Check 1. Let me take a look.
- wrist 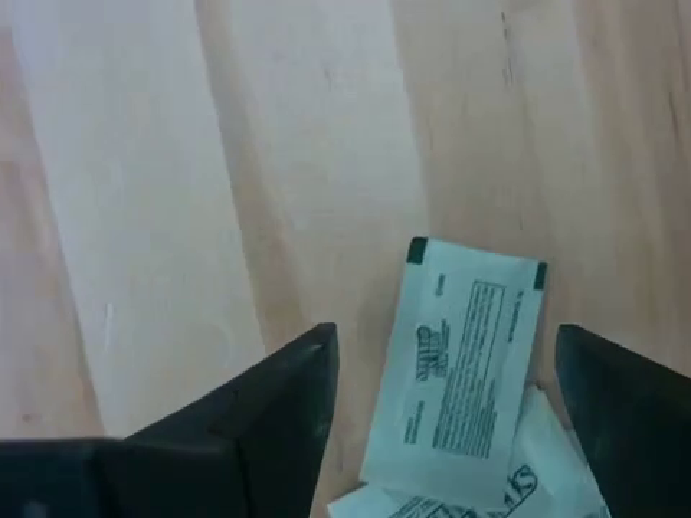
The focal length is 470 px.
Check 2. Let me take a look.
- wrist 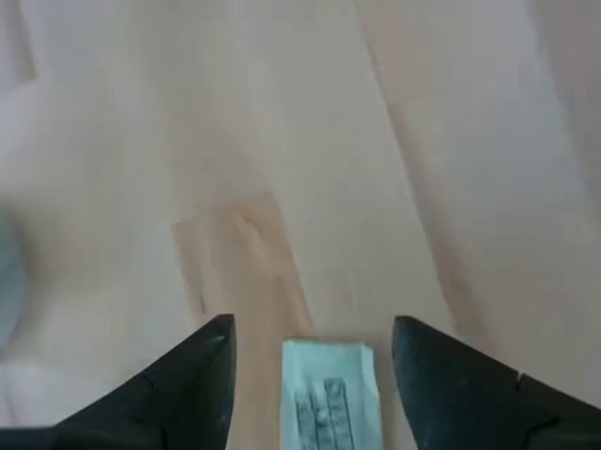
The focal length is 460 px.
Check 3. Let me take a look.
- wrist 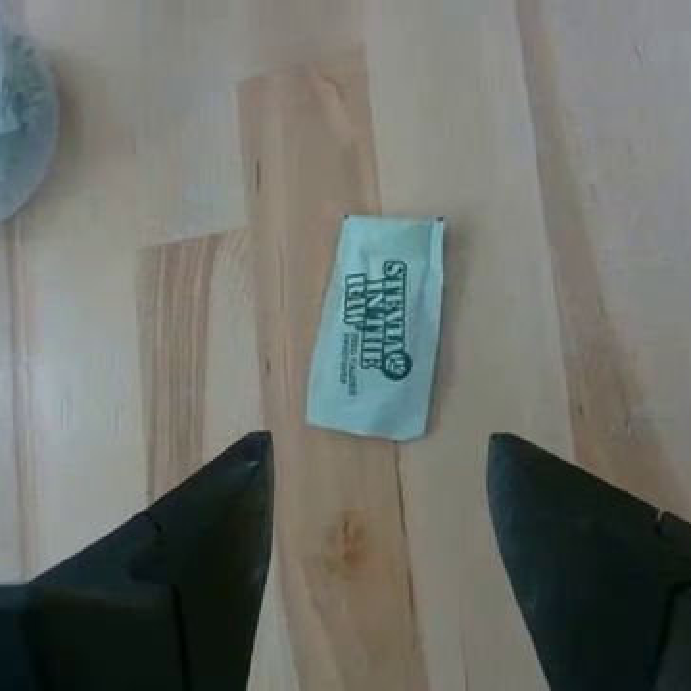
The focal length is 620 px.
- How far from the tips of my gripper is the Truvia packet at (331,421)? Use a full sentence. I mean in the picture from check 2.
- The straight-line distance between the gripper tips and the Truvia packet at (331,421) is 5.5 cm.
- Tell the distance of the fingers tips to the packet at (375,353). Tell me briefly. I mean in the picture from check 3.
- Distance from the fingertips to the packet at (375,353): 6.7 cm.
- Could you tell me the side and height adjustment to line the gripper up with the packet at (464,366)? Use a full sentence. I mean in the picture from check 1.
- To center the packet at (464,366) on the tool axis, the gripper moves 0.4 cm right and 0.8 cm down.
